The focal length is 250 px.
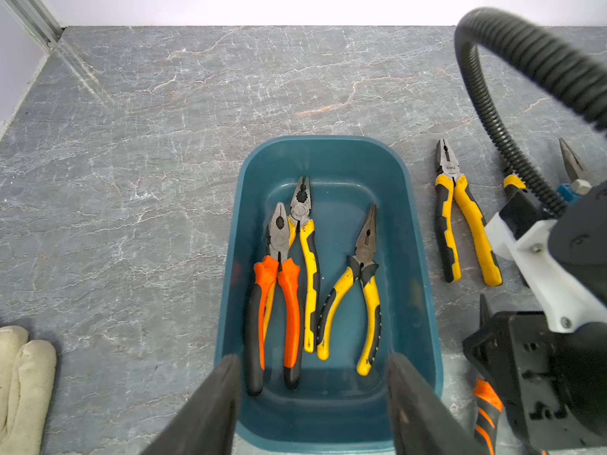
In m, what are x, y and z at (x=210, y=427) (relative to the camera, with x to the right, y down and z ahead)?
(-0.025, 0.051, 0.070)

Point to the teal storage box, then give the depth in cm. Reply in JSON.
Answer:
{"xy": [420, 314], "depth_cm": 20.9}

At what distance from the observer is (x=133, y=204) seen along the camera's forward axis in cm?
31.4

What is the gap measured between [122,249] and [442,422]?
0.333 m

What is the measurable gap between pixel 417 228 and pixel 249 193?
0.162m

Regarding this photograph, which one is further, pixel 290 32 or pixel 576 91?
pixel 290 32

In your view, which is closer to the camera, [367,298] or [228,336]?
[228,336]

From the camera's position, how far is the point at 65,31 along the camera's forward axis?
1.465 ft

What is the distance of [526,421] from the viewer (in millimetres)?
136

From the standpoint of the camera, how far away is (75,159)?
0.343m

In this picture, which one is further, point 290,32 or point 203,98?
point 290,32

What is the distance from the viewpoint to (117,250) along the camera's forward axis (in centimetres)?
29.3

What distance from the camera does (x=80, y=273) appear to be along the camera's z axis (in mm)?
284

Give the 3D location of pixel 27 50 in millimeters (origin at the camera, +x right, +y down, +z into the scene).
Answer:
(-453, -272, 423)

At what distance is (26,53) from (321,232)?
56.0 cm

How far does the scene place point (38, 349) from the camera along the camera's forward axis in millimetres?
243

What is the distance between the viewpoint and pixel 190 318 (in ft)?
0.865

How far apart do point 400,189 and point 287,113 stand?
0.665 ft
